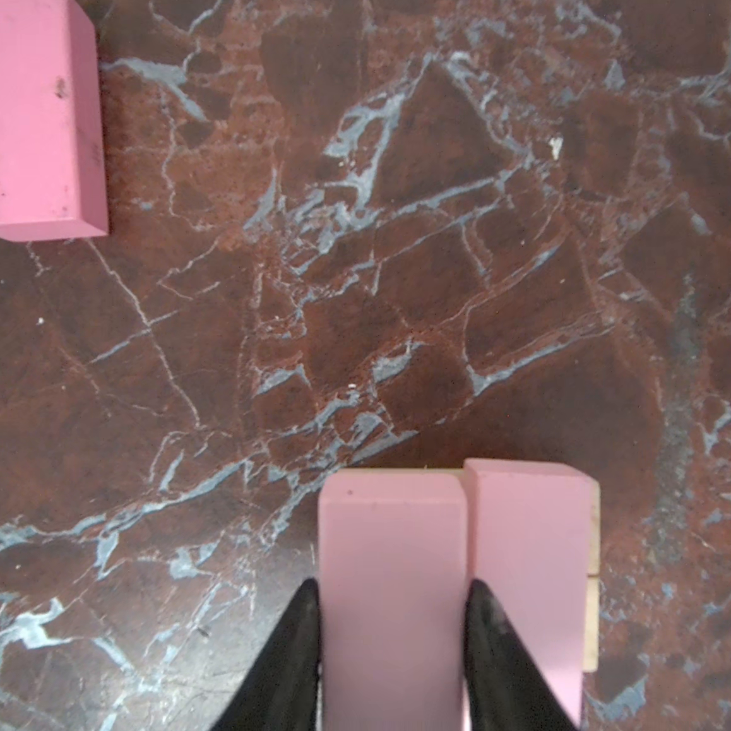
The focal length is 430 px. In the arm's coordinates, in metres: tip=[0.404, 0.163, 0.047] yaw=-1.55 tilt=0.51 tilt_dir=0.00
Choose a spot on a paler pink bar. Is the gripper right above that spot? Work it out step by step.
Paler pink bar: at (531, 500)
Where the gripper would land: (383, 599)
Offset right in the image: about 0.036 m
Offset up in the image: about 0.017 m
Image right, in the arm's axes = (cos(yaw), sin(yaw)) = (cos(-1.55), sin(-1.55)) = (0.021, -1.000)
Image up, in the arm's axes = (-sin(yaw), cos(yaw)) = (1.000, 0.021)
Move = offset right * image right + offset up * image up = 0.036 * (0.021, -1.000) + 0.017 * (1.000, 0.021) = (0.018, -0.036) m
Goal = tip + move = (0.404, 0.163) + (0.018, -0.036) = (0.422, 0.127) m
Distance to move = sqrt(0.018^2 + (-0.036)^2) = 0.040 m
Lined up (within 0.02 m)? 0.040 >= 0.02, so no
